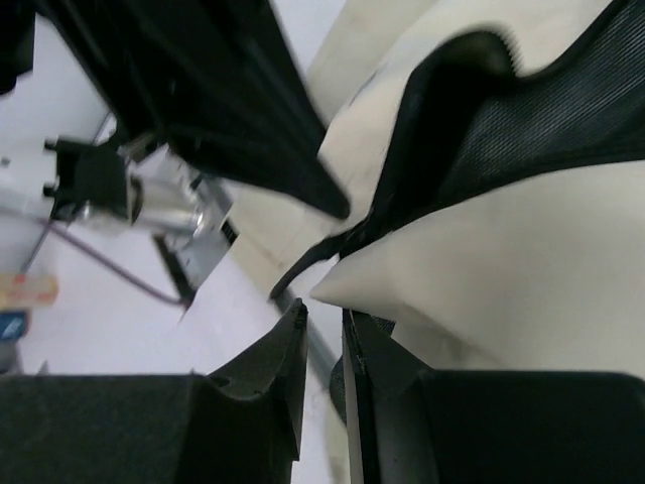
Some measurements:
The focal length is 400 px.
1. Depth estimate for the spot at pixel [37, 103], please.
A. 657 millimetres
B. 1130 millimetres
A.
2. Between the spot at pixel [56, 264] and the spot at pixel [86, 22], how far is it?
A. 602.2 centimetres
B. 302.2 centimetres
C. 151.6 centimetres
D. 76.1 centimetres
D.
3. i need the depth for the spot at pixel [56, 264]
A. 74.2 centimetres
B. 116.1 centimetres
A.
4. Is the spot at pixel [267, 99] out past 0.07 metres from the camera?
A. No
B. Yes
B.
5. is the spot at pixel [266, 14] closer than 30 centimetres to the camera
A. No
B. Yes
B.
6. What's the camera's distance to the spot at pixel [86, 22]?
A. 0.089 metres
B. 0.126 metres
B.
